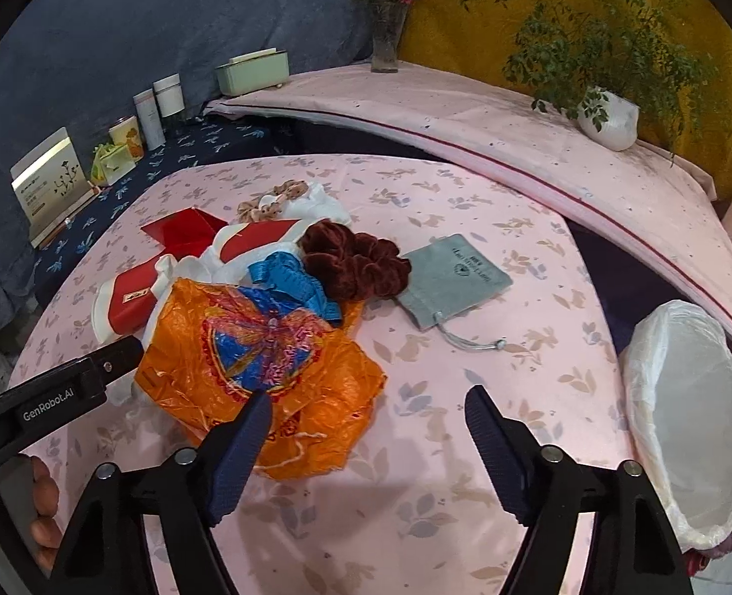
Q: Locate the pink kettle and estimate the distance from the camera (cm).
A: no pink kettle in view
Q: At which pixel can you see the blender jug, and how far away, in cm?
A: not found
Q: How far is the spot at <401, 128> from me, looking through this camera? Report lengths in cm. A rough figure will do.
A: 42
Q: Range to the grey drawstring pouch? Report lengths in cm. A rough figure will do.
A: 25
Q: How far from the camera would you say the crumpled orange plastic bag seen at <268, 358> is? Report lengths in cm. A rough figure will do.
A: 15
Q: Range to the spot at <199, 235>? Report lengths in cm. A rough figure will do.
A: 28
